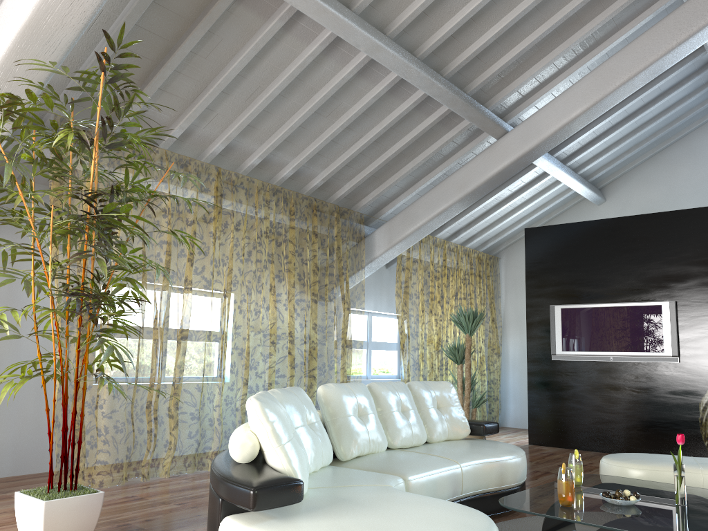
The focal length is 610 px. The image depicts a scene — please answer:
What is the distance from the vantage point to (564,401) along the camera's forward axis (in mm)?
7030

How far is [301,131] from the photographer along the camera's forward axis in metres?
5.52

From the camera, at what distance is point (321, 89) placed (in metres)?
5.11

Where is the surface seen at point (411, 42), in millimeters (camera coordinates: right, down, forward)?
(464, -1815, 4992)

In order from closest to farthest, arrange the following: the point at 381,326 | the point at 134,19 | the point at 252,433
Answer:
the point at 252,433, the point at 134,19, the point at 381,326

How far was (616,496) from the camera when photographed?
2.84 meters

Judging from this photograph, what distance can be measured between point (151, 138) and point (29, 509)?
194 centimetres

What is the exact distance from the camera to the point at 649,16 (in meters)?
5.63

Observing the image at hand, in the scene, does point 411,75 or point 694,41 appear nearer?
point 411,75

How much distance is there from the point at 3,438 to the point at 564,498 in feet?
13.3

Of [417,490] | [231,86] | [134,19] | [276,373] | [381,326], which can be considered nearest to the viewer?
[417,490]

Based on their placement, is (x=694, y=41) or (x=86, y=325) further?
(x=694, y=41)

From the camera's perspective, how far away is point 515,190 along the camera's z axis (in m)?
8.01

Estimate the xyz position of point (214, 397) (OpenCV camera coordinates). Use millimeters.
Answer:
(-1960, 1853, 8627)

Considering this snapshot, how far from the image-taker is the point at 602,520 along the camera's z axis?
2537mm

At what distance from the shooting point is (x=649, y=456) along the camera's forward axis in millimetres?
3974

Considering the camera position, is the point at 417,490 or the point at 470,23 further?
the point at 470,23

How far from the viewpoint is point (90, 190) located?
2891 millimetres

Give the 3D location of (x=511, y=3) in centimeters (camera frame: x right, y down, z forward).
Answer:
(128, -213, 498)

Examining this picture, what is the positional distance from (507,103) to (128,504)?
16.1 ft

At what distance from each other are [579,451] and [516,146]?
134 inches

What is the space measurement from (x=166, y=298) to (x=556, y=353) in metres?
10.7

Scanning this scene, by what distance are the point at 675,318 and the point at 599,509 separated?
4324 mm
